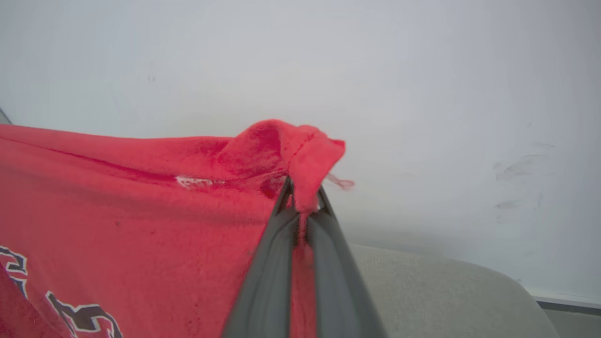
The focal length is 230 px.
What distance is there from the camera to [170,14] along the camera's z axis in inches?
16.34

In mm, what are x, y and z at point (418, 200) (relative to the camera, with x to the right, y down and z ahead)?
(262, 77, 503)

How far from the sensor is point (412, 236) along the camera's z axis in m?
0.559

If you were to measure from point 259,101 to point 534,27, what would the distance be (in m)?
0.455

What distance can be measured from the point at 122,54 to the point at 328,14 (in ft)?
1.441

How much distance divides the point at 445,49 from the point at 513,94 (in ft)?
0.455

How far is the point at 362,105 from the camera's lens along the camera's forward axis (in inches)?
16.74

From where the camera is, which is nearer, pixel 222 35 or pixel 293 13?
pixel 293 13

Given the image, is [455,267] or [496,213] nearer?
[455,267]

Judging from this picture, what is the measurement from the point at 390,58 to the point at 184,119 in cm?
44.8

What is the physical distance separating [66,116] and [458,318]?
3.226ft

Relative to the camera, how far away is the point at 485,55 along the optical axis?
1.131ft

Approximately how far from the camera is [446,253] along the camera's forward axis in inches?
22.07

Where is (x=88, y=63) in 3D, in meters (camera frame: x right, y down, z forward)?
(-0.483, -0.234, 0.505)

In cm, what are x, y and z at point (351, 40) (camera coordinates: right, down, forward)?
(8.6, -20.6, 37.6)

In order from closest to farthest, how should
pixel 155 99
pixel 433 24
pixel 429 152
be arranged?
pixel 433 24, pixel 429 152, pixel 155 99

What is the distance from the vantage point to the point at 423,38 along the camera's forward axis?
0.353 metres

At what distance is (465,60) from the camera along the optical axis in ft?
1.161

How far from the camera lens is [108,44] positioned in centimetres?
47.1

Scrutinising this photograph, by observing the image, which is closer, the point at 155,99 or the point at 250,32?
the point at 250,32

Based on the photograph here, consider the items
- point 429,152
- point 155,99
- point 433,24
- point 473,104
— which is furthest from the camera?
point 155,99

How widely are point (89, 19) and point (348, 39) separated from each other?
1.729ft

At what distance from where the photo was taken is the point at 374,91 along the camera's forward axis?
0.408 m
